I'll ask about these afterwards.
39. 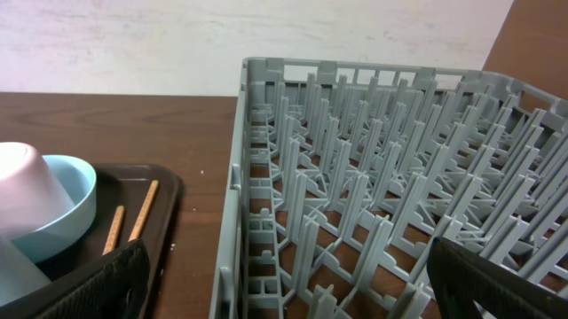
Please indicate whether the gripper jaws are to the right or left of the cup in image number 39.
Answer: right
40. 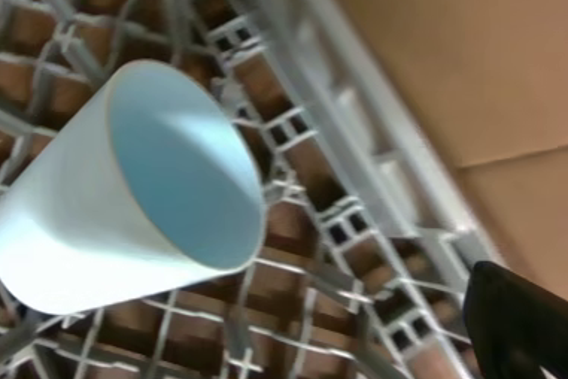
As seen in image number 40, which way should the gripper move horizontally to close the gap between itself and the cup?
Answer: left
